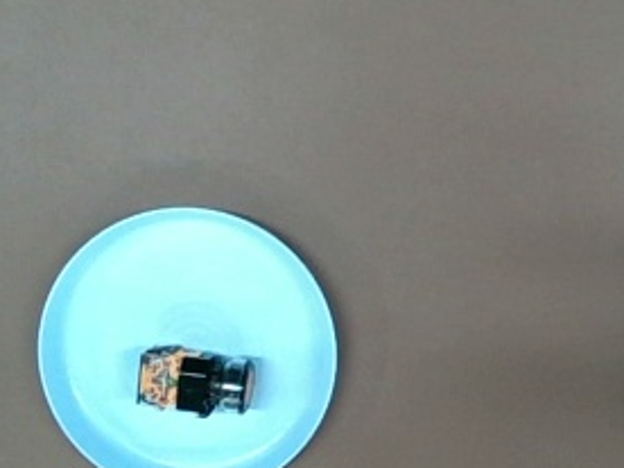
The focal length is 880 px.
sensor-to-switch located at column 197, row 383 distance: 54.6 centimetres
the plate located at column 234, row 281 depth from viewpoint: 56.6 centimetres
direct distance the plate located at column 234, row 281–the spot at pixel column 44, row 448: 16.9 centimetres
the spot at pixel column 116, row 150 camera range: 57.0 centimetres
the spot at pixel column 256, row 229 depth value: 54.8 centimetres
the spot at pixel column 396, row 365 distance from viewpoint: 56.6 centimetres
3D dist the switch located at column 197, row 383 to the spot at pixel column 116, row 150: 15.5 centimetres
